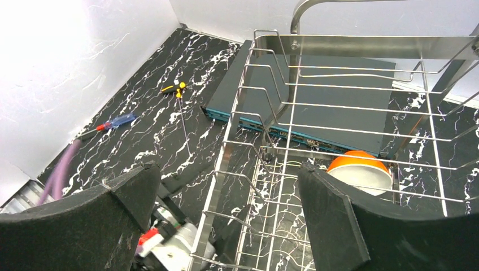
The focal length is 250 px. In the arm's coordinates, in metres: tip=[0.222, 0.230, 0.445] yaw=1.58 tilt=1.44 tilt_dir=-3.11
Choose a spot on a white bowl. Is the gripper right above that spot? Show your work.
White bowl: at (365, 175)
Going straight down, the gripper lands at: (274, 255)
Error right in the image ~ 0.197 m
Error up in the image ~ 0.129 m
Image right, in the arm's axes = (cos(yaw), sin(yaw)) = (cos(1.58), sin(1.58)) = (-0.009, 1.000)
Image up, in the arm's axes = (-sin(yaw), cos(yaw)) = (-1.000, -0.009)
Move = error right * image right + error up * image up = 0.197 * (-0.009, 1.000) + 0.129 * (-1.000, -0.009) = (-0.131, 0.196) m
Goal = tip + move = (0.222, 0.230) + (-0.131, 0.196) = (0.091, 0.426) m
Distance to move = sqrt((-0.131)**2 + 0.196**2) = 0.236 m
Lined up (within 0.02 m)? 0.236 >= 0.02, so no
